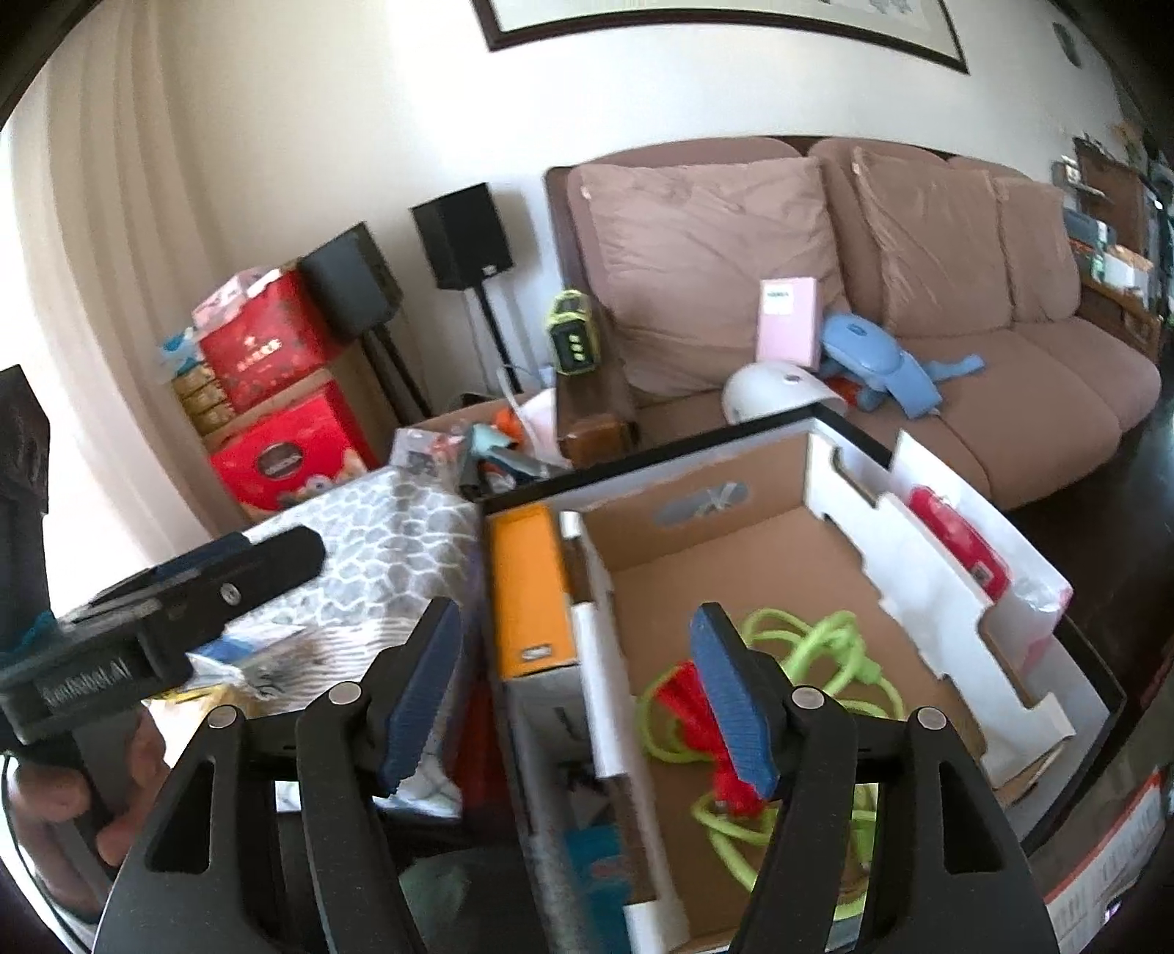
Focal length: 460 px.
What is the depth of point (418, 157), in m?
0.86
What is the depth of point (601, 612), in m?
0.24
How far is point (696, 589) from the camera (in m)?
0.28
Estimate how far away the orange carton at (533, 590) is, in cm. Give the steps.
True size ≈ 4.7 cm
Edge pixels: (490, 594), (573, 588)
Apparent size = √((573 - 490)² + (594 - 588)²) = 83 px
Depth = focal length · true size / apparent size = 460 · 4.7 / 83 = 26.0 cm
